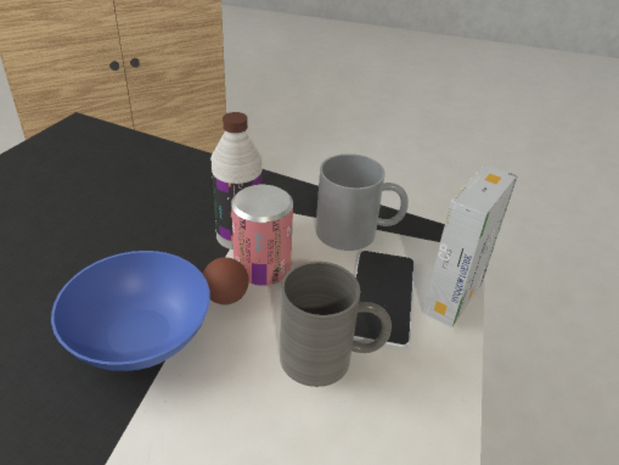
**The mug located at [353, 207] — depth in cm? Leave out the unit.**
72.2

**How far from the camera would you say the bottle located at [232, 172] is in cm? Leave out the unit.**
67.8

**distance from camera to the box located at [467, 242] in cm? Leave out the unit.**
59.4

